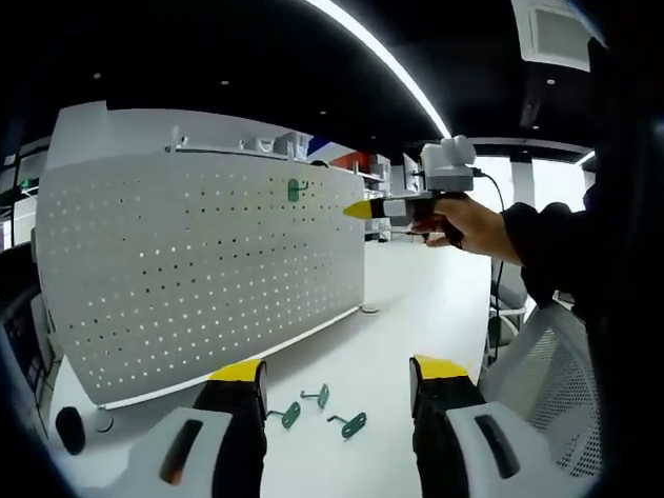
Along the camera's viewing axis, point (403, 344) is 41.8 centimeters out.
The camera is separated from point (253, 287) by 37.0 centimeters.
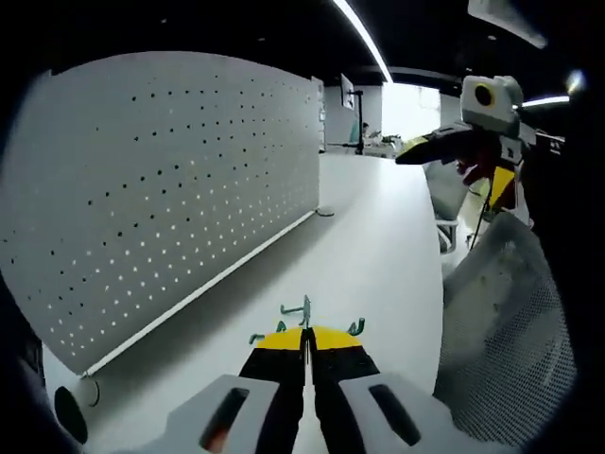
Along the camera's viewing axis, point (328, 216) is 56.3 centimeters out.
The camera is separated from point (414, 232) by 47.2 centimeters.
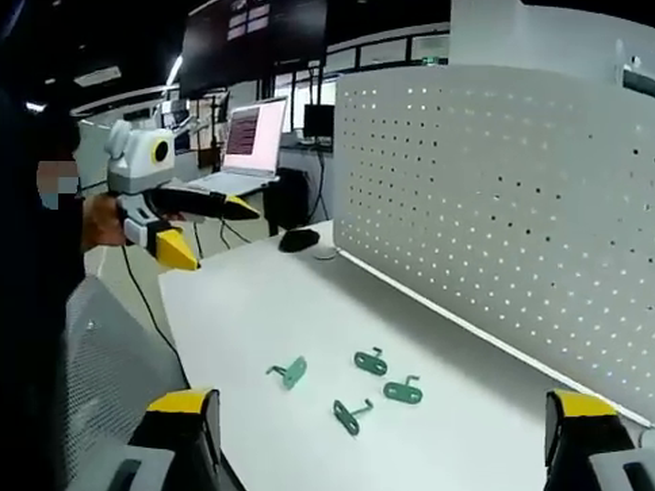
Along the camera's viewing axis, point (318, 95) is 466.9 centimeters out.
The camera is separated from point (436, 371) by 31.8 centimeters.
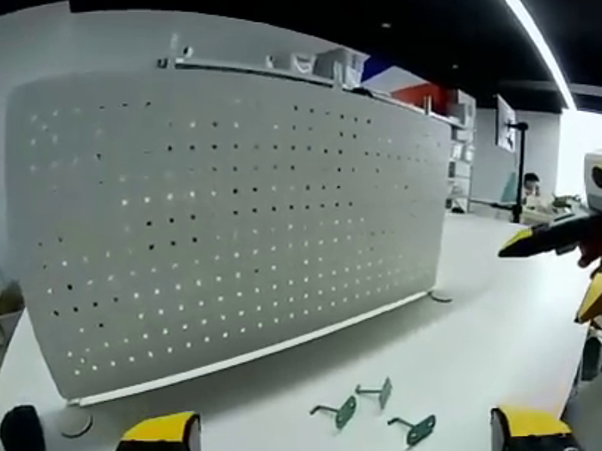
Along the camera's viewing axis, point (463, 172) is 410.1 centimeters out.
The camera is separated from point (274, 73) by 243.7 centimeters.
